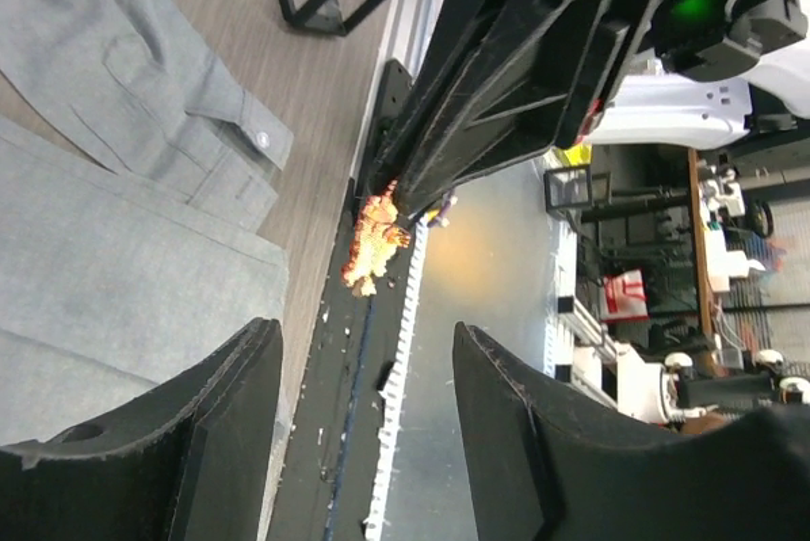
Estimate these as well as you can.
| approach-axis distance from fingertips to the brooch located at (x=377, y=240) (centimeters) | 3.5 |
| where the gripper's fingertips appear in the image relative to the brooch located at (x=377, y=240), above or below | below |
